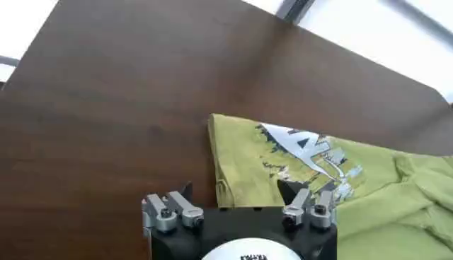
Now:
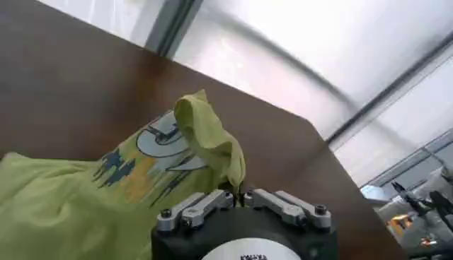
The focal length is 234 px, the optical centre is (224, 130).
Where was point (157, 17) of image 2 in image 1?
out of view
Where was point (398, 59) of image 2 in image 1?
out of view
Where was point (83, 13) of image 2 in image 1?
out of view
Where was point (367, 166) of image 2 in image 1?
out of view
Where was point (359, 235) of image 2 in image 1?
out of view
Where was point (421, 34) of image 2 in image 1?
out of view
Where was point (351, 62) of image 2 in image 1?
out of view
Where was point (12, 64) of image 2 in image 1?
[233, 53]
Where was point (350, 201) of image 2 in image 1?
out of view
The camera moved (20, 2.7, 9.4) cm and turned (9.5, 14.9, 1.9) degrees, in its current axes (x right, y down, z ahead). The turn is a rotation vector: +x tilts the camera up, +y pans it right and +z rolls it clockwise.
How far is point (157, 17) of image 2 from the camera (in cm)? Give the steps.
Match in image 1: out of view, so can't triangulate
Depth by eye ≈ 71.9 cm
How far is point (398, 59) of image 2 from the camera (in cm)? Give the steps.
Match in image 1: out of view, so can't triangulate
Depth by eye ≈ 108.1 cm
